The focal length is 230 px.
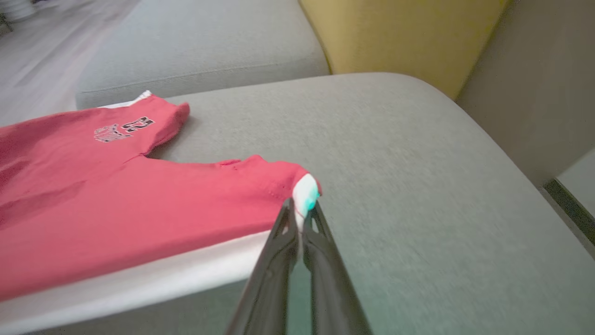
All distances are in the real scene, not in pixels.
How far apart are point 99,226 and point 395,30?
1.637ft

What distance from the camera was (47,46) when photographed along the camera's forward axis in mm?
1499

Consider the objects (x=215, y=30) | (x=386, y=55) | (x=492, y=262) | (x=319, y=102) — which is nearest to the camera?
(x=492, y=262)

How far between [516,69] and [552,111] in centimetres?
10.5

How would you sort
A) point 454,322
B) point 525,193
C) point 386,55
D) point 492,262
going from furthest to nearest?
1. point 386,55
2. point 525,193
3. point 492,262
4. point 454,322

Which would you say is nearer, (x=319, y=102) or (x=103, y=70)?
(x=319, y=102)

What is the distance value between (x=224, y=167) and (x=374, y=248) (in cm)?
14.8

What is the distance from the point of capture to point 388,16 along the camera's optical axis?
38.0 cm

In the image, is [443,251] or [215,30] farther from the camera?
[215,30]

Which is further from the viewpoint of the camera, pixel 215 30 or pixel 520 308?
pixel 215 30

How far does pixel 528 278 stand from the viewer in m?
0.170

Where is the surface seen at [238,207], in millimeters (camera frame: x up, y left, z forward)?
(-15, 44, 170)

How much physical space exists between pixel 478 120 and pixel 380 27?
0.326 metres

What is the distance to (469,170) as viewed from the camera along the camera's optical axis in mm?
235

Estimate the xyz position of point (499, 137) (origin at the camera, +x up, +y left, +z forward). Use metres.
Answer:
(0.107, -0.435, 0.482)

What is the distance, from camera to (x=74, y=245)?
0.511ft

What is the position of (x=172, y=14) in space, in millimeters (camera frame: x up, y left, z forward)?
(431, 315, 557)

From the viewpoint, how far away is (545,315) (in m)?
0.155

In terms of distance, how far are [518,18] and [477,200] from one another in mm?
434

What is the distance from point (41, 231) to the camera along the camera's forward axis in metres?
0.169

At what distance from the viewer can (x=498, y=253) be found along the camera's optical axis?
0.182 m

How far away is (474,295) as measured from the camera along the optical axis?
0.163 metres
